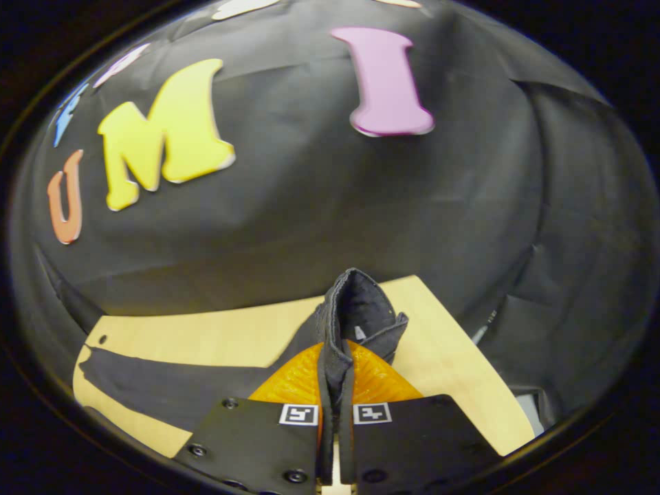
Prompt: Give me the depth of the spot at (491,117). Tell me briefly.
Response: Depth: 29.5 cm.

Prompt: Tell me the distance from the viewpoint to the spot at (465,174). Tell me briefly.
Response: Depth: 36.6 cm.

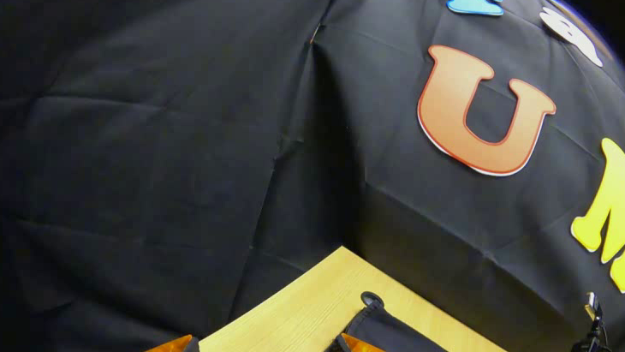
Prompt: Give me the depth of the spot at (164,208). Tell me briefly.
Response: Depth: 52.9 cm.

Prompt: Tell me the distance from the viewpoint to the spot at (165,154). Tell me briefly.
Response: Depth: 49.4 cm.

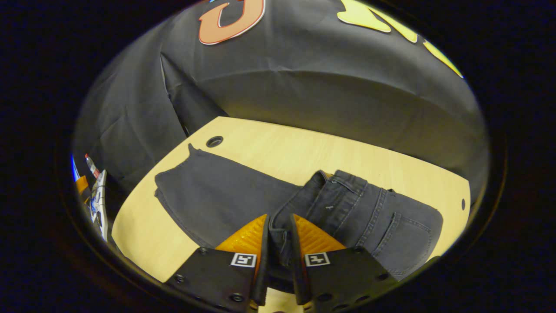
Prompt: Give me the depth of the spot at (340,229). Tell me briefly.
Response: Depth: 14.2 cm.

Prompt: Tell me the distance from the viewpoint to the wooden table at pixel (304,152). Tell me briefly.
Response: Depth: 32.2 cm.

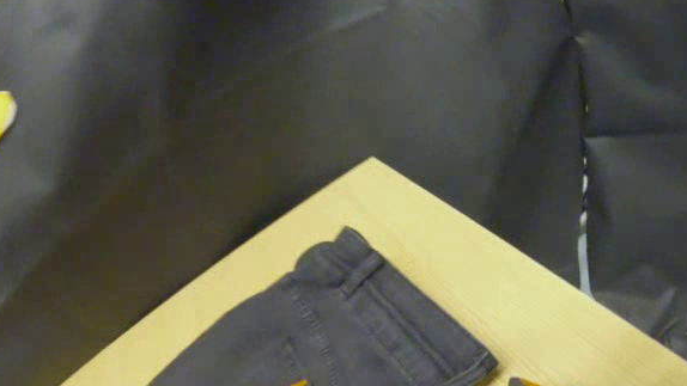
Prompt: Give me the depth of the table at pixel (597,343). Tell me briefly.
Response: Depth: 13.9 cm.

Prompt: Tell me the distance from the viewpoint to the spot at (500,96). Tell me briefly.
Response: Depth: 48.0 cm.

